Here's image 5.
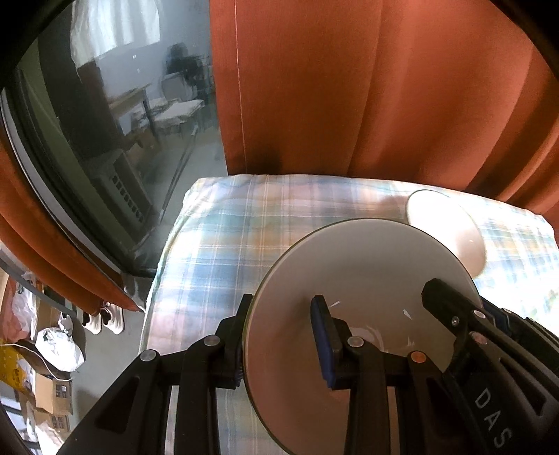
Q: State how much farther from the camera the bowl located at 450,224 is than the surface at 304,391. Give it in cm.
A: 12.4cm
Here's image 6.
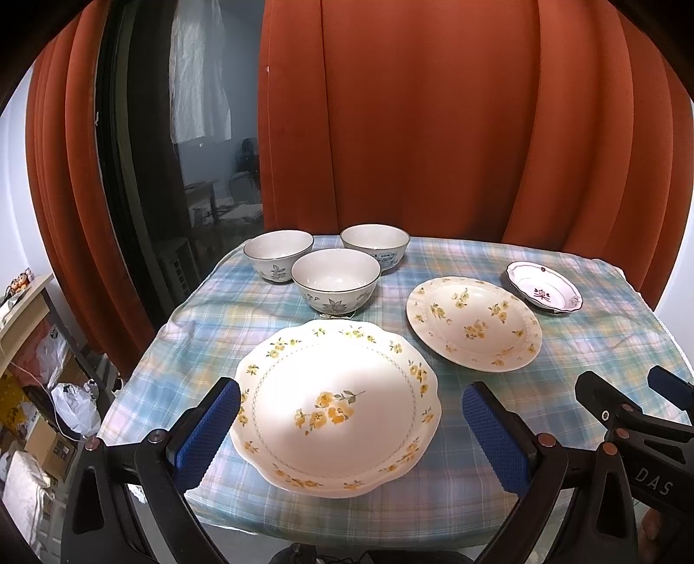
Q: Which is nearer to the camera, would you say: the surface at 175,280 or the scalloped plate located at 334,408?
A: the scalloped plate located at 334,408
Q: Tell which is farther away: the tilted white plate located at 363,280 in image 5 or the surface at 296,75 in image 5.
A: the surface at 296,75 in image 5
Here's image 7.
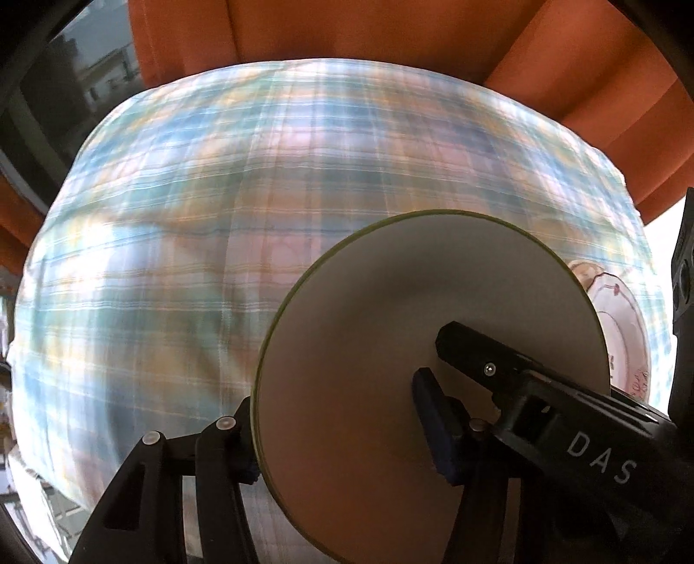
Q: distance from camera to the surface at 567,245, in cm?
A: 22.8cm
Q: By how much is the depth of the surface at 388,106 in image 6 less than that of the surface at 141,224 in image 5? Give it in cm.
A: 74.2cm
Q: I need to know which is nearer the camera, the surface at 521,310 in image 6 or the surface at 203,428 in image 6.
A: the surface at 203,428 in image 6
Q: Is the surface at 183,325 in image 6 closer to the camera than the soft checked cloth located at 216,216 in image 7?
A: no
